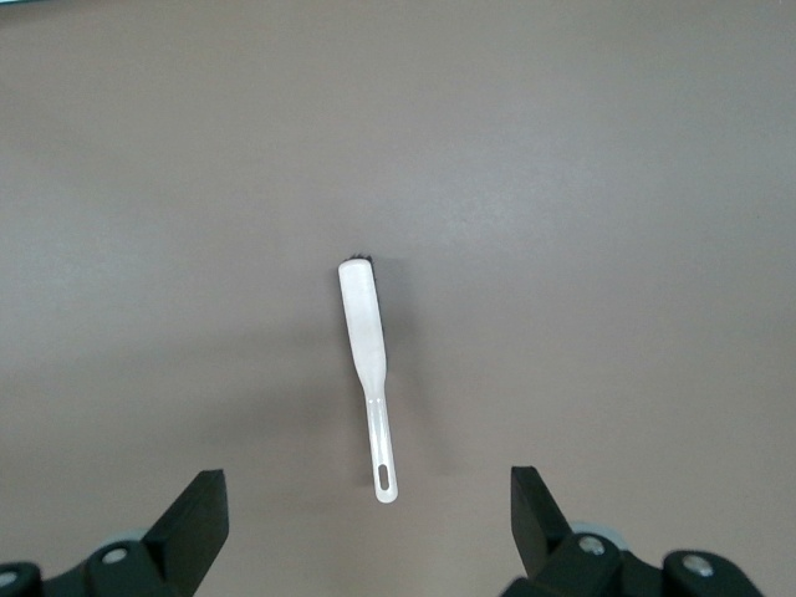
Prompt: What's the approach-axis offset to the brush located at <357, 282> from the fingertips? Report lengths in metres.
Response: 0.386 m.

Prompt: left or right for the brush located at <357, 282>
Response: Left.

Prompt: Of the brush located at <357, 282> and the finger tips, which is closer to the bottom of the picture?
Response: The finger tips.

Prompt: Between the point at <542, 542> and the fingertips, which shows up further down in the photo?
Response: The point at <542, 542>.

